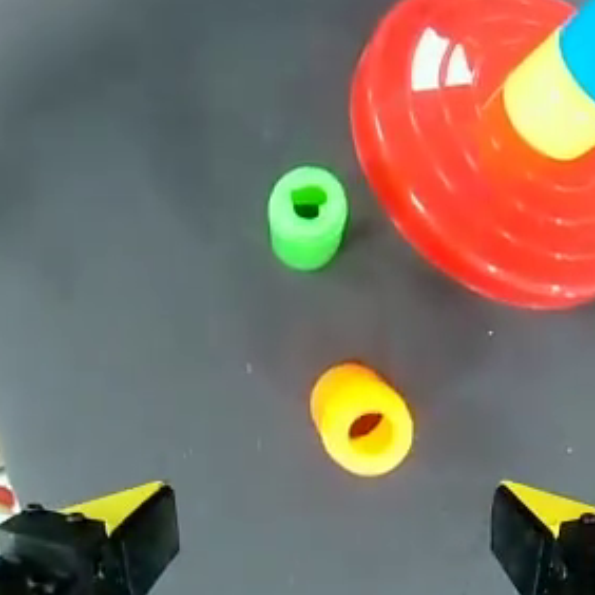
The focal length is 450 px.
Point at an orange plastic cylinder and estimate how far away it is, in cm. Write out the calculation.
Pixel: (361, 416)
Edges: (327, 453), (391, 389)
Size in the image = √((391 − 327)² + (453 − 389)²) = 91 px
Physical size ≈ 2.7 cm
Depth = focal length × physical size ÷ size in the image = 450 × 2.7 ÷ 91 = 13.4 cm
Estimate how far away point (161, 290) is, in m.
0.174
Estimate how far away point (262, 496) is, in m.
0.182
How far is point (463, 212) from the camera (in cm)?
16.3
